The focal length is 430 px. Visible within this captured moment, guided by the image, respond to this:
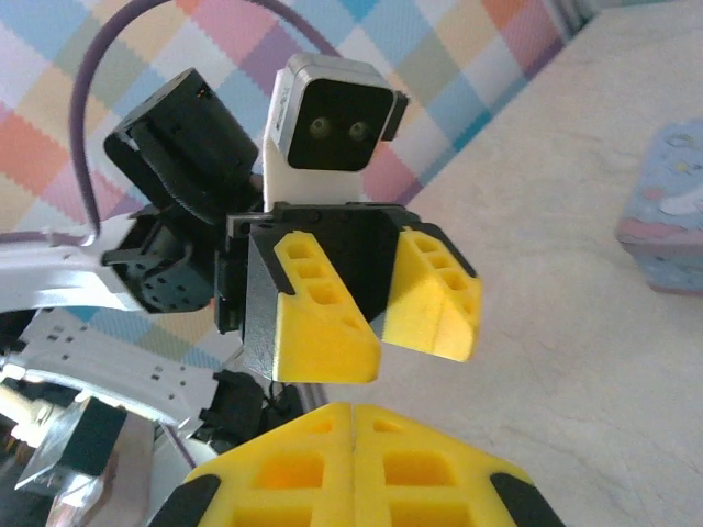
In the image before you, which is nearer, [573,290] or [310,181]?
[310,181]

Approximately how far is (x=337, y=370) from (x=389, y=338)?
0.074m

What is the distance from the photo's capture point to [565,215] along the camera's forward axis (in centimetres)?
48.7

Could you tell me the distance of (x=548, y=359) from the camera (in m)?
0.401

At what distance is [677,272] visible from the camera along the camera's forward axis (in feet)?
1.094

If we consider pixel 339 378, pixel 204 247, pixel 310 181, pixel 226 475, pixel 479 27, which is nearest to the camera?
pixel 226 475

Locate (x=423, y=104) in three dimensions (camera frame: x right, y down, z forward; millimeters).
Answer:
(133, -277, 744)

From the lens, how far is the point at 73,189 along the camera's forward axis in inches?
26.00

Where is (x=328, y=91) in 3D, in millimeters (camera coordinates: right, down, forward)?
(-7, -66, 165)

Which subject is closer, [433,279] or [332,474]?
[332,474]

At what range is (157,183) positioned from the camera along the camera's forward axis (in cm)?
25.4

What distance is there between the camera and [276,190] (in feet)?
0.655

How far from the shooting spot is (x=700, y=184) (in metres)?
0.317

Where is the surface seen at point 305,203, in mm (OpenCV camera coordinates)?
(-20, -30, 209)

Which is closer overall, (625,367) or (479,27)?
(625,367)

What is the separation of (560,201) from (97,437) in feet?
2.721

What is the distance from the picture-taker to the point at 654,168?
1.152 feet

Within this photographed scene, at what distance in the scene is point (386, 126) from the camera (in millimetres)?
189

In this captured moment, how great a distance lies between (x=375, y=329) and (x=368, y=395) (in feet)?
1.111

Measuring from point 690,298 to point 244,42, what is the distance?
0.626m

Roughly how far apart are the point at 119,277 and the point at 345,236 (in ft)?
0.605

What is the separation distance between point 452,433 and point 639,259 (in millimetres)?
231

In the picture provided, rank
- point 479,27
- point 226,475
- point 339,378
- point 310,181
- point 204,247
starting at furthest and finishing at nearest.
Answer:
point 479,27 → point 204,247 → point 310,181 → point 339,378 → point 226,475
